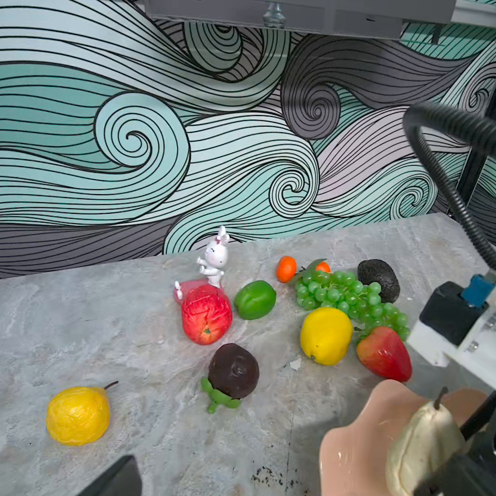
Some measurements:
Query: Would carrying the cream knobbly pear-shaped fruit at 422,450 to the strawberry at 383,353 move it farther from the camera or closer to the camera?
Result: farther
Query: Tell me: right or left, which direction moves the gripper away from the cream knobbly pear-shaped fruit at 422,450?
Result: left
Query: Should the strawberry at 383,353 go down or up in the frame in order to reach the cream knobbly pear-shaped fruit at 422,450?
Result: down
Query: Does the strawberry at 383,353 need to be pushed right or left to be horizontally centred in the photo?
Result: left
